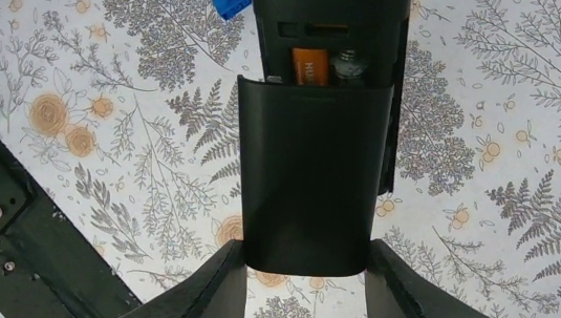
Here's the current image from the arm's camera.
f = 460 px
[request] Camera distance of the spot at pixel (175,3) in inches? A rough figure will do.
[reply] Approx. 16 inches.
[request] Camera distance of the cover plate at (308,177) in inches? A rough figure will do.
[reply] Approx. 5 inches.
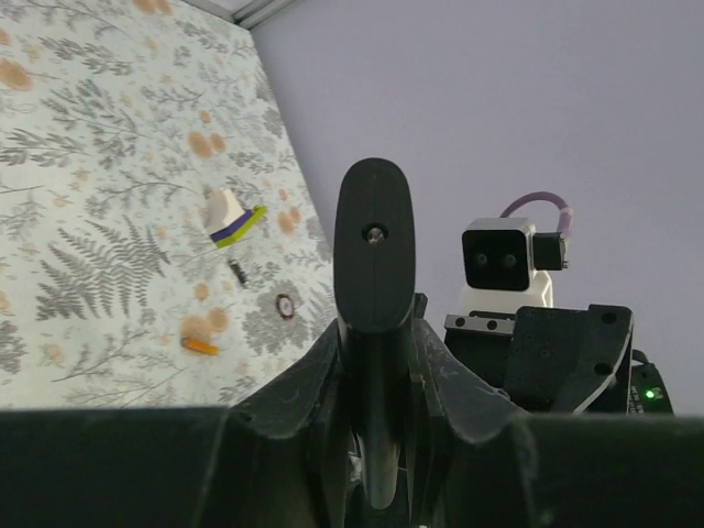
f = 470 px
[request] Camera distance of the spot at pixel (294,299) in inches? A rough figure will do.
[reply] Approx. 29 inches.
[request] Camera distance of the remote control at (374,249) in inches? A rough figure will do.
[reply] Approx. 3 inches.
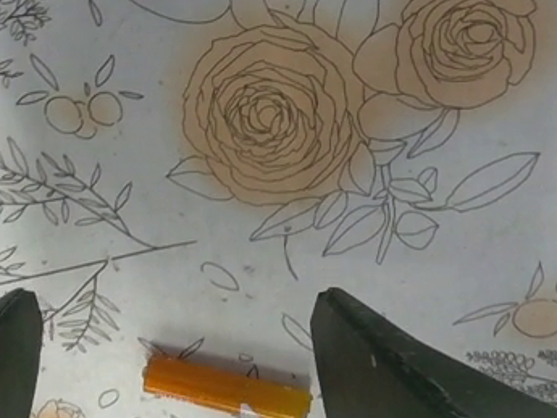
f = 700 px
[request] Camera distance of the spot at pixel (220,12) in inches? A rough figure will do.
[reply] Approx. 6 inches.
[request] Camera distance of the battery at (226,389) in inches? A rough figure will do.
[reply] Approx. 7 inches.
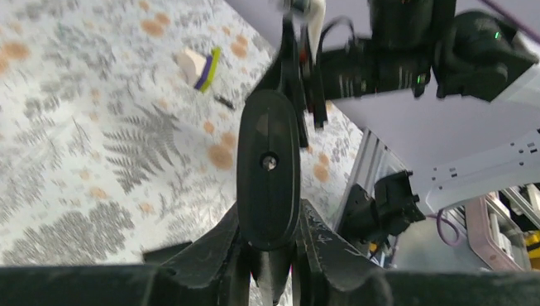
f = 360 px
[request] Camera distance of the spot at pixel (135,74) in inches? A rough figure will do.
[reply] Approx. 22 inches.
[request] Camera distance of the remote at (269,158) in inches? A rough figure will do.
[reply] Approx. 3 inches.
